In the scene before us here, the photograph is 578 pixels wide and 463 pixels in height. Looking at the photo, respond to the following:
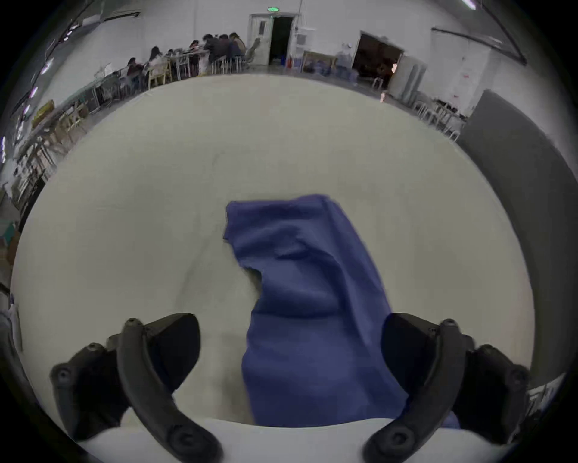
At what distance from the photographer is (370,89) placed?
3.712 m
